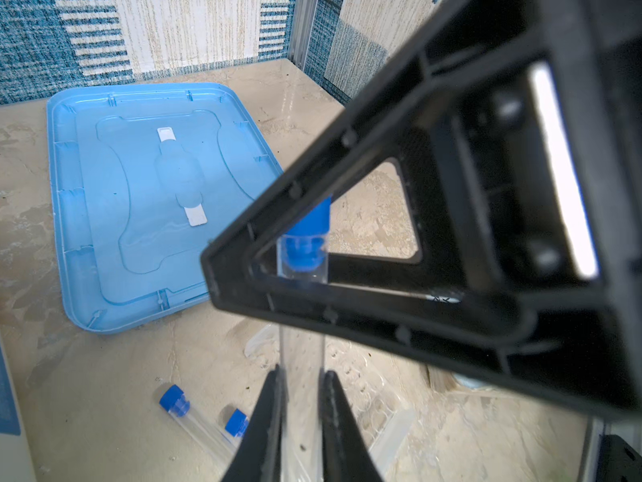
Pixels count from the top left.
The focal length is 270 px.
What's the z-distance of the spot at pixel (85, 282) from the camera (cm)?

23.4 cm

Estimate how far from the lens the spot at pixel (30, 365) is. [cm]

19.9 cm

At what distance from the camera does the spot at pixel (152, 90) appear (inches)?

15.2 in

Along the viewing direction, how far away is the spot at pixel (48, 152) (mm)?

297 mm

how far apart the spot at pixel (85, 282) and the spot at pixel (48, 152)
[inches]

7.2 in

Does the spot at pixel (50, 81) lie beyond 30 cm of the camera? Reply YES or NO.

YES

